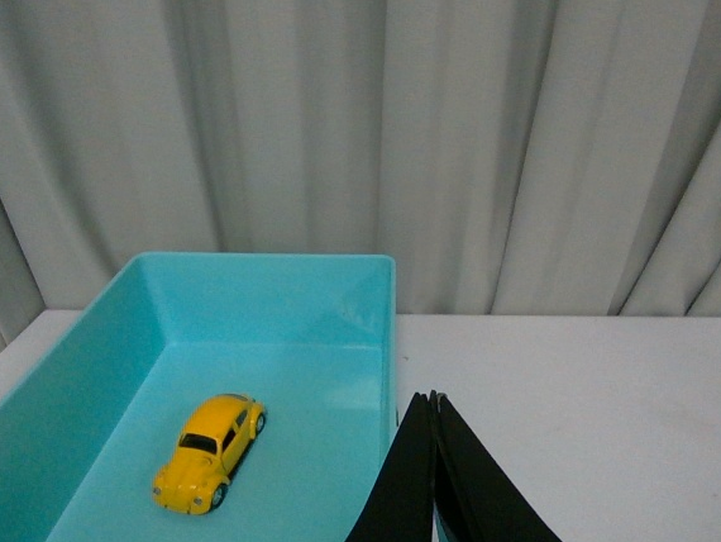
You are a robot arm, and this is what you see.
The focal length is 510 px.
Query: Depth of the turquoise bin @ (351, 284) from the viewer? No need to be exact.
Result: Around 47 centimeters
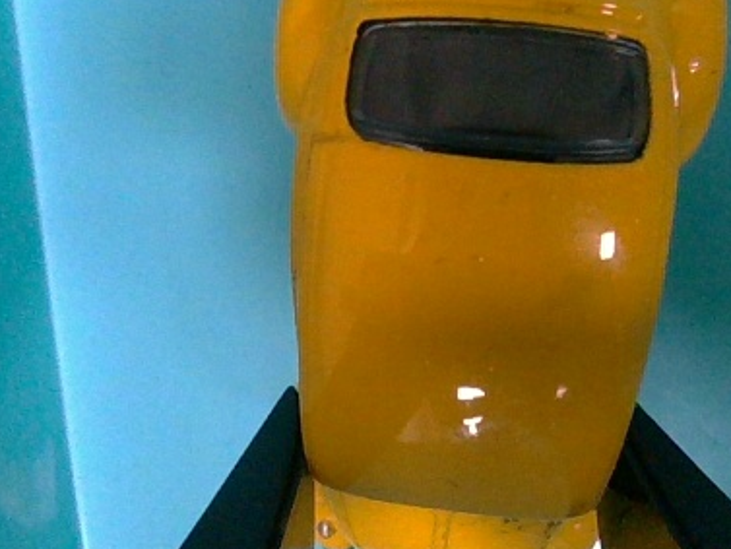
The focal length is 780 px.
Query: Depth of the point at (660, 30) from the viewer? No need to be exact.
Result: Around 7 centimeters
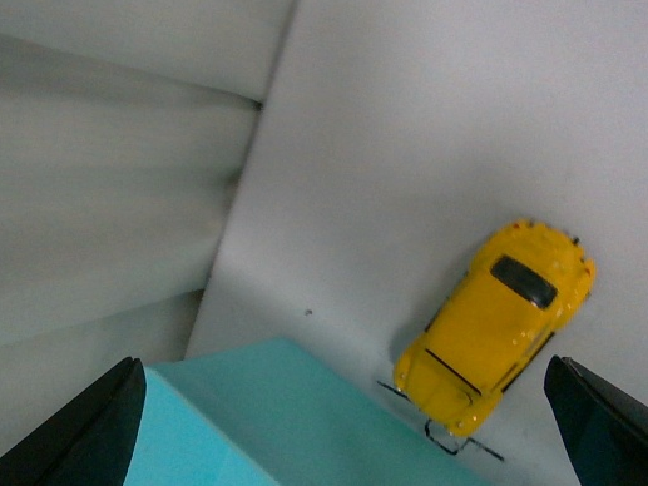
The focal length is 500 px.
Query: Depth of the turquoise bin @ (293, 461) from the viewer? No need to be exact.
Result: Around 20 centimeters
